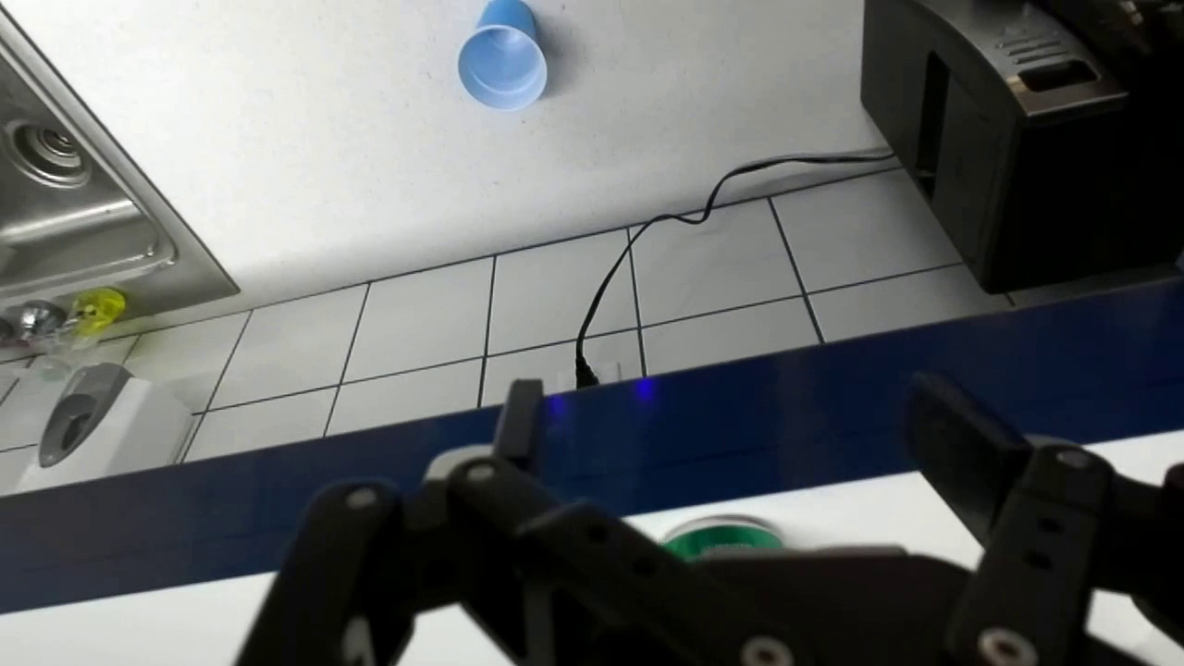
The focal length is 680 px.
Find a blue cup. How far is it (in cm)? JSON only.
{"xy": [499, 63], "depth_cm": 70.9}
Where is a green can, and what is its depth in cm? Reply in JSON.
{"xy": [705, 530], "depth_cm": 27.9}
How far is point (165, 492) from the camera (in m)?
0.356
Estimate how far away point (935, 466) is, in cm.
14.6
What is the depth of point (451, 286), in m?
0.979
